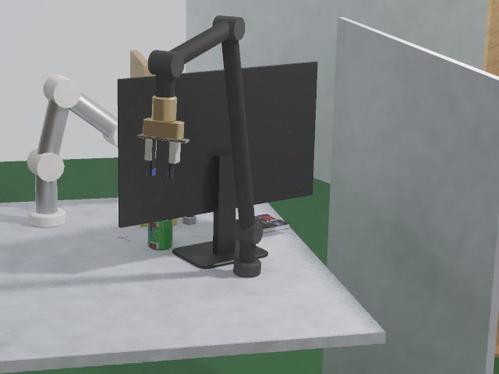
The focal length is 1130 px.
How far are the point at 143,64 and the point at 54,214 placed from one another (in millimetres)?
1692

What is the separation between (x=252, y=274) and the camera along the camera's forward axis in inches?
112.16

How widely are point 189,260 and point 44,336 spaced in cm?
58.0

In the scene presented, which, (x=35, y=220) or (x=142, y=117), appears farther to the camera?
(x=35, y=220)

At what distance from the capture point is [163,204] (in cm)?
288.0

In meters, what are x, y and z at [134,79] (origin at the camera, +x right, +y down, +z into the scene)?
(-0.281, -0.264, 2.747)

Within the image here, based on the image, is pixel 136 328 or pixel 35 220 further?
pixel 35 220

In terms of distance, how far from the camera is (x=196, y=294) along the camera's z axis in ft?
8.952

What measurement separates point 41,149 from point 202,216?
51.7 cm

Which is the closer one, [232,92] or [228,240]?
[232,92]

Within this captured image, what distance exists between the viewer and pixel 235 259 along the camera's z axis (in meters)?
2.878

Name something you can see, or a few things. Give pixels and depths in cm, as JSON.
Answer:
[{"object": "jar", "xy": [160, 234], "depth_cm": 302.8}]

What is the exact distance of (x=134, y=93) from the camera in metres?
2.756

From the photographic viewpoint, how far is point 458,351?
275.5cm

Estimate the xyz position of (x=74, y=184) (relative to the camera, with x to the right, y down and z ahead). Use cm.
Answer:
(-111.7, -1.7, 718.1)

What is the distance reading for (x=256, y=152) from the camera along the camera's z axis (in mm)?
3012

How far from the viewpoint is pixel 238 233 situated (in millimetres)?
2836

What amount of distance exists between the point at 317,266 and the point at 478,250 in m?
0.484
